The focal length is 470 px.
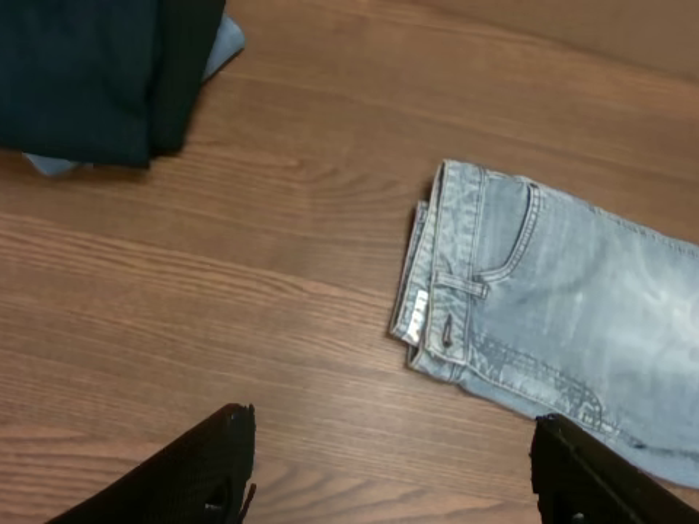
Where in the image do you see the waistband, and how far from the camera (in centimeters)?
(433, 277), 42.8 centimeters

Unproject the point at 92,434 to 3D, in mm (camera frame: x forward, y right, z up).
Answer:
(392, -201, -136)

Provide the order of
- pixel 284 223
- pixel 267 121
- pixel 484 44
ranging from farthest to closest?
pixel 484 44, pixel 267 121, pixel 284 223

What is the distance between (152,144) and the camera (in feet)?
1.477

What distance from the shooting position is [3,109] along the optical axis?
39.2 centimetres

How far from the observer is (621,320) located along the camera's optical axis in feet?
1.400

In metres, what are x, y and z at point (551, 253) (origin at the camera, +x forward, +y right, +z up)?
(0.440, 0.195, 0.008)

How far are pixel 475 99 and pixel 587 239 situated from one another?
21.0 centimetres

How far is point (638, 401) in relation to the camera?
0.410 meters

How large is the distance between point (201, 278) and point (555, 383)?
0.331 meters

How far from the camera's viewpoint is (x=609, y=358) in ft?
1.367

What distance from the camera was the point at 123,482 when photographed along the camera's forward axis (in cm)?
6.6

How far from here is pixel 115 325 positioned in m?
0.421

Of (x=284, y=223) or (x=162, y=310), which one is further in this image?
(x=284, y=223)

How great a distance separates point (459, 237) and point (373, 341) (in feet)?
0.411

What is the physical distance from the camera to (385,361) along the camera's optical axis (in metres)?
0.428

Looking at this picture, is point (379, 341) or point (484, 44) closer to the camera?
point (379, 341)

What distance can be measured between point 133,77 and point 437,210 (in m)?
0.285
